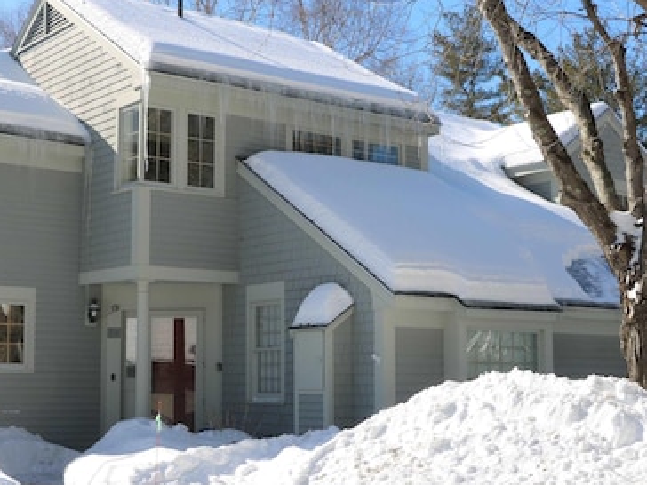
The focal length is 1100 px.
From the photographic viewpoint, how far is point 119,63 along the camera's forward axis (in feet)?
57.4

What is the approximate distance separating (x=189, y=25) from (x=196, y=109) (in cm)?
287

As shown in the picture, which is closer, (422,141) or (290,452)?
(290,452)

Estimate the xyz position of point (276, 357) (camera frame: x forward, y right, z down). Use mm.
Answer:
(16572, -708, 1735)

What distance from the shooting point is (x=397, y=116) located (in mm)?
19868

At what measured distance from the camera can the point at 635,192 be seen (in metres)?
13.1

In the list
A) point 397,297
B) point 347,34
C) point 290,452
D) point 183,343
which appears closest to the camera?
point 290,452

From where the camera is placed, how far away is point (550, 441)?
9.99m

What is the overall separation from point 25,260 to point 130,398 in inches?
110

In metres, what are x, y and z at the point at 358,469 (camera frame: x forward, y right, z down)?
(10.48, 0.33, 2.15)

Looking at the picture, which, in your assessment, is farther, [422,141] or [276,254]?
[422,141]

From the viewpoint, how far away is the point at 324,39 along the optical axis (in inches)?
1338

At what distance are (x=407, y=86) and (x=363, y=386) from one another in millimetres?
10349

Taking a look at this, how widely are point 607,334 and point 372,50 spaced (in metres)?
16.7

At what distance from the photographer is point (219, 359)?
17.4 metres

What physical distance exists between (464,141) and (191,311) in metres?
10.7

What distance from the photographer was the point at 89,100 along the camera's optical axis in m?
18.3

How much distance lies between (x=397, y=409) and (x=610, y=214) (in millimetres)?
3590

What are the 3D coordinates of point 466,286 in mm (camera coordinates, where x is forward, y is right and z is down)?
(15698, 1997, 624)

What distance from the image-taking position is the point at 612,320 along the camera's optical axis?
18.2m

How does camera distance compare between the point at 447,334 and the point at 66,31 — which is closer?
the point at 447,334

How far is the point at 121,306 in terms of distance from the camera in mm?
17922

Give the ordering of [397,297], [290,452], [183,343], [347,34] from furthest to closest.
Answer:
[347,34] → [183,343] → [397,297] → [290,452]
